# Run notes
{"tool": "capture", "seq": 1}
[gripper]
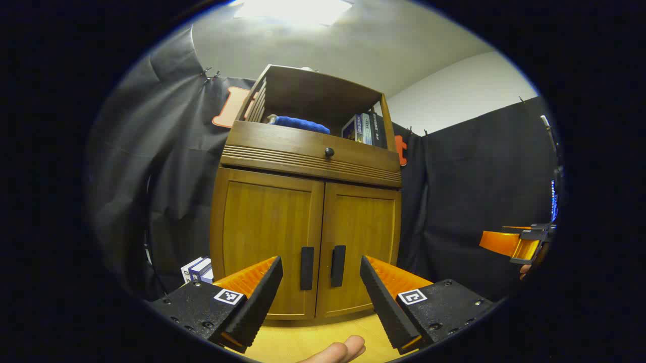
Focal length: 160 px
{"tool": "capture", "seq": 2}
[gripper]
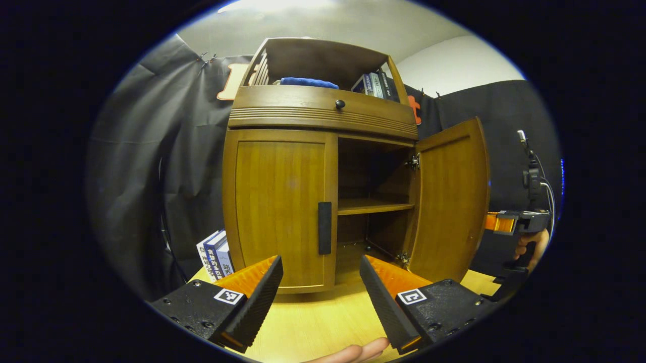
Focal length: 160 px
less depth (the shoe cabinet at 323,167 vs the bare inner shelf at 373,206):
The shoe cabinet
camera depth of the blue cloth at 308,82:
384 mm
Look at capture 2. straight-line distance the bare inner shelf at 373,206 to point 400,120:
303 mm
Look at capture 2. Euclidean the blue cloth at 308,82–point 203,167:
606 mm
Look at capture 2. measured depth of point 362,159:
745 mm
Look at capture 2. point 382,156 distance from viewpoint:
628 mm
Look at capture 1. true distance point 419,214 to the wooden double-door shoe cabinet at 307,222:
1041 mm
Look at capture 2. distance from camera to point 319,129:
367 mm
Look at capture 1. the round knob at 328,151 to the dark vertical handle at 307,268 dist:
338 mm
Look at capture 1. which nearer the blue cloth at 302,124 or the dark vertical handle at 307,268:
The dark vertical handle
